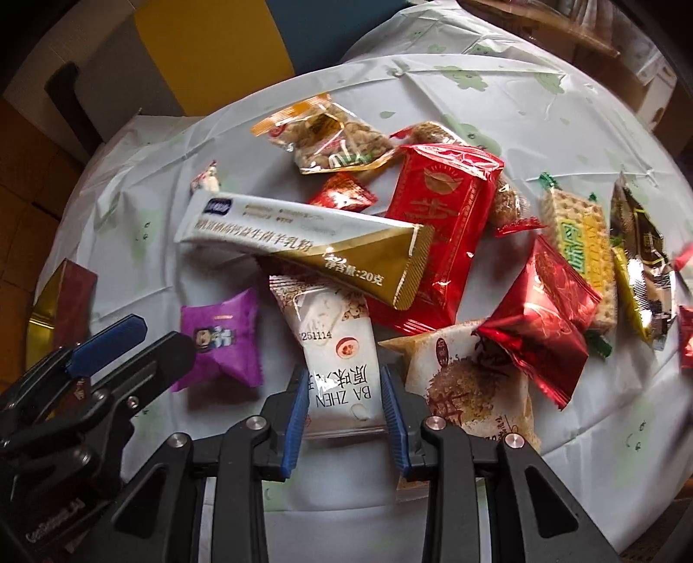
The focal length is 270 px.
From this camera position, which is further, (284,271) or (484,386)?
(284,271)

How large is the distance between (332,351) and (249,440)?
0.061 meters

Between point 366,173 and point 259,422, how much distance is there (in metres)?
0.159

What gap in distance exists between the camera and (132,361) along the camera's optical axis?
0.074 m

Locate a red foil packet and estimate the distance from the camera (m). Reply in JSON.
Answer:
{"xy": [442, 225], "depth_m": 0.121}

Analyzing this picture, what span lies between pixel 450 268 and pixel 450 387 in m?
0.057

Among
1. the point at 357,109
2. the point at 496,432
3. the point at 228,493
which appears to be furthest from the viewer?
the point at 357,109

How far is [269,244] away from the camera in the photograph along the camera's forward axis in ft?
0.453

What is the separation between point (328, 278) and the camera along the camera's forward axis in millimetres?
131

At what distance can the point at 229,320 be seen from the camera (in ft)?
0.437

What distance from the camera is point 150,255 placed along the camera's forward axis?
19.7 cm

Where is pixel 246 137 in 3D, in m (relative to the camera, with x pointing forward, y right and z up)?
(0.212, -0.096, 0.163)

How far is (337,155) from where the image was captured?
0.517 ft

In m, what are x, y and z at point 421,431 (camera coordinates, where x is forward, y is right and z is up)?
(0.075, 0.024, -0.041)

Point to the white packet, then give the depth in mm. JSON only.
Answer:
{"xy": [338, 355], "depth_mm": 120}

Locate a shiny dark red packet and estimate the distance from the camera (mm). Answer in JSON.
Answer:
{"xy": [542, 329], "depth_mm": 84}

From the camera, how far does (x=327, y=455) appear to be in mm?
124

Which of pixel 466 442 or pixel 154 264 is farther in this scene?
pixel 154 264

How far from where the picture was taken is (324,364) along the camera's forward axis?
119 millimetres

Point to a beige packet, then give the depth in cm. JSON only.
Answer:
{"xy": [472, 368], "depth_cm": 9.7}

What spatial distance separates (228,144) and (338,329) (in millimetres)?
225
